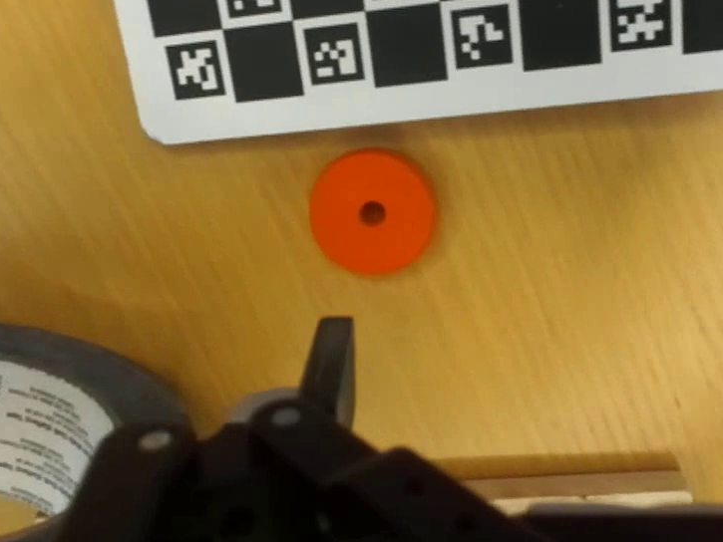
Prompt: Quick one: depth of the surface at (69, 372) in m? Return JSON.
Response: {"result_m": 0.230}

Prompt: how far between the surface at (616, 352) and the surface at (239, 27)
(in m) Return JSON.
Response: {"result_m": 0.147}

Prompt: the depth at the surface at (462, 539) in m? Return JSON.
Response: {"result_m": 0.083}

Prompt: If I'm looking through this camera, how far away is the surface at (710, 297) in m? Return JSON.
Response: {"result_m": 0.213}

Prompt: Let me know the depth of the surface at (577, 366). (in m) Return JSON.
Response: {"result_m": 0.226}

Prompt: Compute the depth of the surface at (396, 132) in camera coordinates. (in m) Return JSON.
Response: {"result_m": 0.212}

